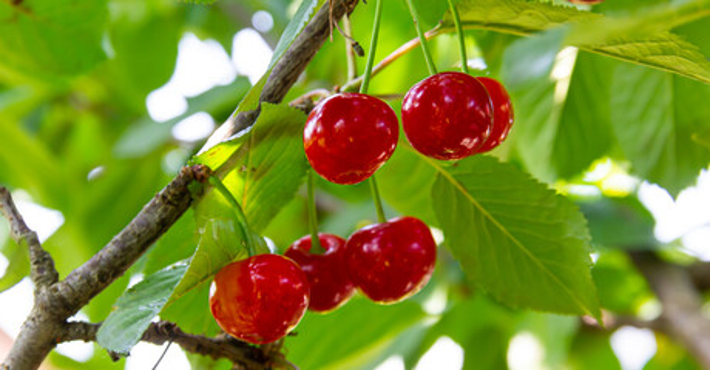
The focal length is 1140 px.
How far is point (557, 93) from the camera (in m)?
0.373
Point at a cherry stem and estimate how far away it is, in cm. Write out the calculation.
Position in the image: (314, 218)
Edges: (311, 170), (317, 253)
Size in the image = sqrt((317 - 311)^2 + (253 - 170)^2) = 83 px
True size: about 2.1 cm
Distance = focal length * true size / size in the image = 1140 * 2.1 / 83 = 28.8 cm
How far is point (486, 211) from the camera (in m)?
0.287
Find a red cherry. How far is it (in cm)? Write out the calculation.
Position in the image: (260, 298)
Edges: (212, 310), (307, 284)
Size in the image = sqrt((307 - 212)^2 + (310 - 284)^2) = 98 px
True size: about 2.1 cm
Distance = focal length * true size / size in the image = 1140 * 2.1 / 98 = 24.4 cm
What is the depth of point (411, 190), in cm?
31.3
